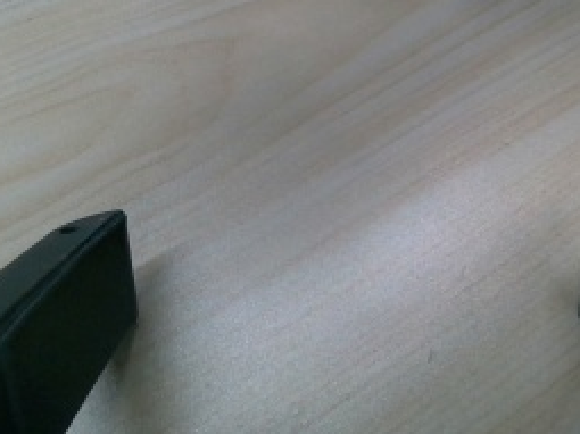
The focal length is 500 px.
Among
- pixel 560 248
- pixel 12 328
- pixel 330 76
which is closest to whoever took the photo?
pixel 12 328

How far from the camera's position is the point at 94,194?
11.4 cm

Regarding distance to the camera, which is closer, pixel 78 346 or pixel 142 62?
pixel 78 346

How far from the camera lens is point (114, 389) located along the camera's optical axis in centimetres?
9.6

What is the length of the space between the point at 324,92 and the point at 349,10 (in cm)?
3.1

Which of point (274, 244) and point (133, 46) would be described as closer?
point (274, 244)

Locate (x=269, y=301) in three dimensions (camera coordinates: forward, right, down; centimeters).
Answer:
(10.2, -0.4, 1.7)

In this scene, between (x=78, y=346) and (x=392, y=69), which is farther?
(x=392, y=69)

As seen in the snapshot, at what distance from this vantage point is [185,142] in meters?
0.120

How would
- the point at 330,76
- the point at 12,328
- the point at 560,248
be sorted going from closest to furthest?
the point at 12,328 → the point at 560,248 → the point at 330,76

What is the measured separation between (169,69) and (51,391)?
0.089 metres

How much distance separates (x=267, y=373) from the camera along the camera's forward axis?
9.6 cm

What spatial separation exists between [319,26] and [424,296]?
7.9 centimetres

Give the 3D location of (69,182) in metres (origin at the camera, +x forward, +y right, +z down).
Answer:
(0.116, -0.051, -0.008)

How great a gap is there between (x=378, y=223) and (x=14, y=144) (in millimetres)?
89

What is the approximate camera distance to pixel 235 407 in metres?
0.094

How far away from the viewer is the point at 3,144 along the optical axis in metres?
0.121

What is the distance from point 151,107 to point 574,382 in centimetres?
11.2

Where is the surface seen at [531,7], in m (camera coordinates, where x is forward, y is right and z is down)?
(0.136, 0.069, -0.060)

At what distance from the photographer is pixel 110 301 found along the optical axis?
0.080 m

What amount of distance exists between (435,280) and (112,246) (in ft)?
0.208

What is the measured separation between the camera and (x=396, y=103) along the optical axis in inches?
4.83

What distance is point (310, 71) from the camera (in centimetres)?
12.8
